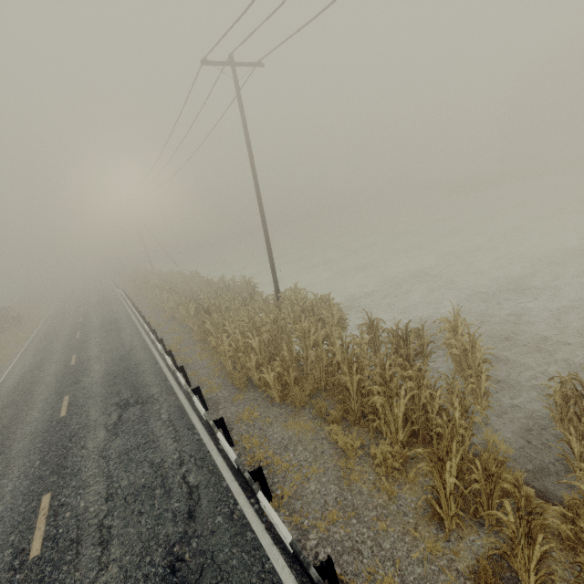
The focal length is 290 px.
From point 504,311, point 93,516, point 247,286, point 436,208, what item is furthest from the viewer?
point 436,208

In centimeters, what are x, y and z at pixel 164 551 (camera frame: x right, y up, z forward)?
(-227, -463, 521)

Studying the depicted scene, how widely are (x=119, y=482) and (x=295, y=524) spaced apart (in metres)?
4.48

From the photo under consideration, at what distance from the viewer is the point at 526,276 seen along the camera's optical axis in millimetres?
13531

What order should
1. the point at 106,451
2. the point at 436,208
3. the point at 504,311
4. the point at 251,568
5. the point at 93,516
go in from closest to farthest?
the point at 251,568 → the point at 93,516 → the point at 106,451 → the point at 504,311 → the point at 436,208

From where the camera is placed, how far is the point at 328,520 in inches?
207

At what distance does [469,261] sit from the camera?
1772cm

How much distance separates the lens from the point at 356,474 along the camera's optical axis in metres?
5.82

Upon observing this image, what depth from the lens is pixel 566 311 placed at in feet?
33.0

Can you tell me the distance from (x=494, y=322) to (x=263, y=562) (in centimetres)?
1017

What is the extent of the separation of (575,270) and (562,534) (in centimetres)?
1325

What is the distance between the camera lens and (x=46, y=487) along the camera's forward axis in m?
7.34

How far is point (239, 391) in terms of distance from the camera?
381 inches

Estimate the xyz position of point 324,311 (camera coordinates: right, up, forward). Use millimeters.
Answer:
(1312, -795, 11828)

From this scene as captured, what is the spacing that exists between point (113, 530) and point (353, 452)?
5099 mm

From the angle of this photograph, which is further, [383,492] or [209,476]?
[209,476]

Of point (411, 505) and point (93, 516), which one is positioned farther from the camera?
point (93, 516)

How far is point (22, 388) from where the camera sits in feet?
46.1

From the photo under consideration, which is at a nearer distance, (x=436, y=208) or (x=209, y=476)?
(x=209, y=476)
